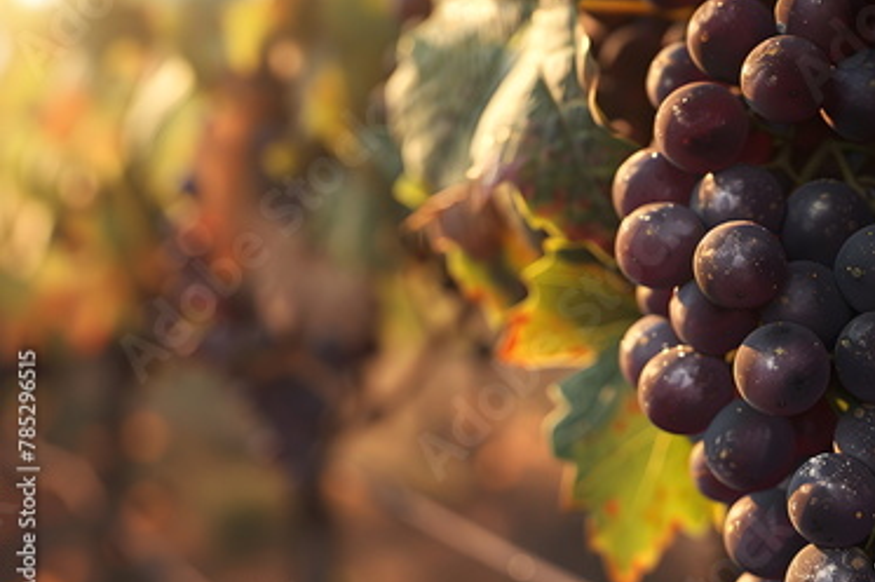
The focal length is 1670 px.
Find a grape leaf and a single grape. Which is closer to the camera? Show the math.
Grape leaf: pixel (625, 472), depth ~ 34.4 cm
Single grape: pixel (749, 447), depth ~ 27.0 cm
Depths: 27.0 < 34.4
Closer: single grape
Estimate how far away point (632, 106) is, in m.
0.324
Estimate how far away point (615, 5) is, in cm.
33.0
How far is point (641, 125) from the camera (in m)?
0.320
